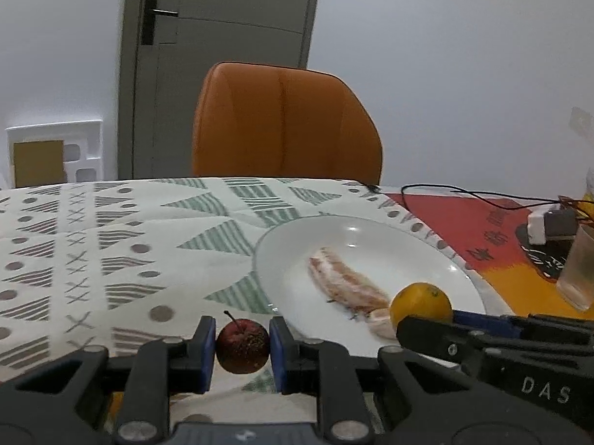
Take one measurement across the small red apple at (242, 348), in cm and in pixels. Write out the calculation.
Real size ≈ 2.2 cm
Endpoints: (235, 373), (250, 320)
Size in the image = sqrt((250 - 235)^2 + (373 - 320)^2) = 55 px
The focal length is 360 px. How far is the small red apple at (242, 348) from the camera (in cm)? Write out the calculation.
Depth = focal length * real size / size in the image = 360 * 2.2 / 55 = 14.4 cm
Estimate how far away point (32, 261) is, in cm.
29.3
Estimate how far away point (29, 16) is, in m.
1.11
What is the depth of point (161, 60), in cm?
141.3
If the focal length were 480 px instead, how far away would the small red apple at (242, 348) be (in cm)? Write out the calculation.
Depth = focal length * real size / size in the image = 480 * 2.2 / 55 = 19.2 cm
